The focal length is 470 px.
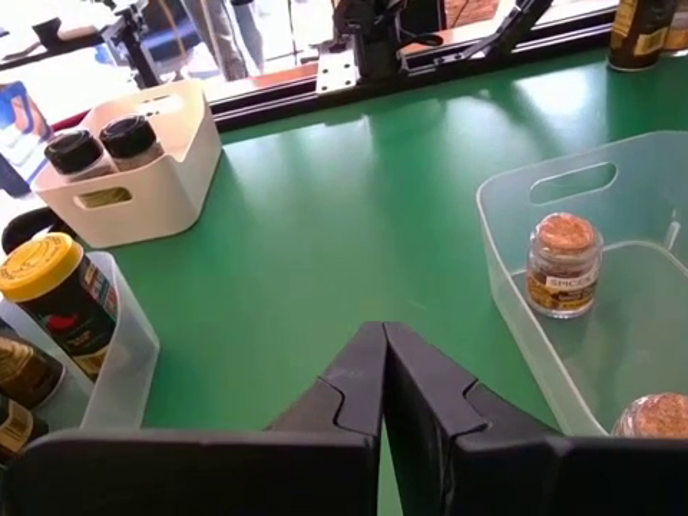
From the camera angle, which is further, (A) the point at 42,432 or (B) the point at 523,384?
(A) the point at 42,432

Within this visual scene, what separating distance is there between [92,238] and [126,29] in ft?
5.421

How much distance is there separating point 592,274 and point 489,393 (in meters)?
0.229

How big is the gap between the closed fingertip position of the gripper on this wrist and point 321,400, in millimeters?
44

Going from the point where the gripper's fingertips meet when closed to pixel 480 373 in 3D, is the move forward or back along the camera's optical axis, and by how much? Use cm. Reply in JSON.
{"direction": "forward", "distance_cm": 17.4}

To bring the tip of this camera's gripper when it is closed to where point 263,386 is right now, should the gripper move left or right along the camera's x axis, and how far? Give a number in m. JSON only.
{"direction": "left", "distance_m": 0.064}

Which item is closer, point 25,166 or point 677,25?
point 677,25

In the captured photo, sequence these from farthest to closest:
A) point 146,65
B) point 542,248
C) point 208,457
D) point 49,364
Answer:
point 146,65, point 49,364, point 542,248, point 208,457

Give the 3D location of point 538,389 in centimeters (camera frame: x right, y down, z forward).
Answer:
(11.2, 7.6, 26.8)

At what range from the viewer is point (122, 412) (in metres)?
0.286

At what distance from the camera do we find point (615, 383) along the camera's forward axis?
259 millimetres

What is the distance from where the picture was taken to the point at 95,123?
0.549 metres

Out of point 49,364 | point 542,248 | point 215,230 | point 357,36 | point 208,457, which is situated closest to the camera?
point 208,457

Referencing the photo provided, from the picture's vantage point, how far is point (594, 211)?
1.001 ft

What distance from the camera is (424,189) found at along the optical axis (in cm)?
42.4

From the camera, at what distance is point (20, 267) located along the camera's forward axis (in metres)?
0.268

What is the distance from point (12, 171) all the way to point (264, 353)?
110.90 inches

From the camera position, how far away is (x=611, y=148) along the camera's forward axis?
0.916ft

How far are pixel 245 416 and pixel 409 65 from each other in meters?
0.485

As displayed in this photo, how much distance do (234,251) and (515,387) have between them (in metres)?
0.262

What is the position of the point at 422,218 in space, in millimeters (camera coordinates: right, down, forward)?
(67, -34, 398)

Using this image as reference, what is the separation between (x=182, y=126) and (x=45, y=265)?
0.314 metres

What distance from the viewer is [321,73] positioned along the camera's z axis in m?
0.612

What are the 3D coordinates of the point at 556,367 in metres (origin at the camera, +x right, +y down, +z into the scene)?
(0.101, 0.052, 0.220)

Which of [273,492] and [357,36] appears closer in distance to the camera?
[273,492]

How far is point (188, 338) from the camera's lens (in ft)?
1.169

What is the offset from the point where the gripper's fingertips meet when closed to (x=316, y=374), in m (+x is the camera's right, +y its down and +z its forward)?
(-0.028, 0.058, 0.199)
